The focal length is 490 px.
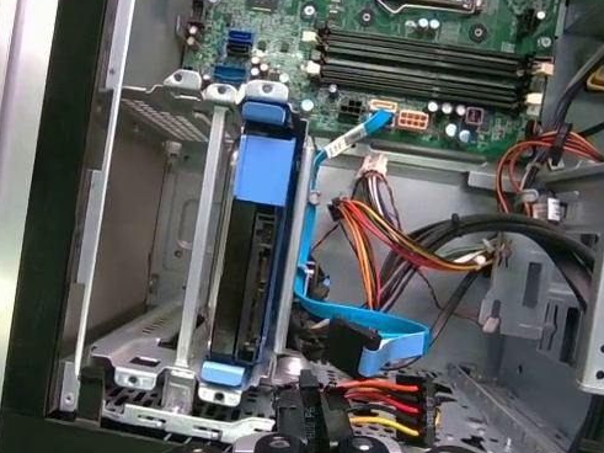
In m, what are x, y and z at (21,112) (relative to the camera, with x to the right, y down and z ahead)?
(-0.214, -0.087, 0.356)

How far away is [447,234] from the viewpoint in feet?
0.976

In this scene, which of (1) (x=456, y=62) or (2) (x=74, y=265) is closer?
(2) (x=74, y=265)

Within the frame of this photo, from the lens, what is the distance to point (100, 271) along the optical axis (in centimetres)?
24.1

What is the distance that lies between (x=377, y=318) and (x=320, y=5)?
22.3cm

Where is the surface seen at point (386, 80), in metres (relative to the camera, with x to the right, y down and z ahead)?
(0.057, -0.099, 0.332)

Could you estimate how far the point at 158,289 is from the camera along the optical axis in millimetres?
351

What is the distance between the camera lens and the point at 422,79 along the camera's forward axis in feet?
1.089

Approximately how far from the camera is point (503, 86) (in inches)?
13.06

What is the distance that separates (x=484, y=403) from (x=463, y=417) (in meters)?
0.021

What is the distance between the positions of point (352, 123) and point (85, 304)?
0.219m

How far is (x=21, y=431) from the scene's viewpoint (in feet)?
0.591

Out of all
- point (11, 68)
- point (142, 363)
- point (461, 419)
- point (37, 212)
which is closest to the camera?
point (37, 212)

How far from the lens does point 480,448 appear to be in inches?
8.96

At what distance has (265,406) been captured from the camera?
202 mm

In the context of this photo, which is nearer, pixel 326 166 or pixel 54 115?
pixel 54 115

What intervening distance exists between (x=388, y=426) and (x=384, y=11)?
0.904ft

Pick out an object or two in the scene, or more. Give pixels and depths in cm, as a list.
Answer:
- disk (252,250): 20.1 cm
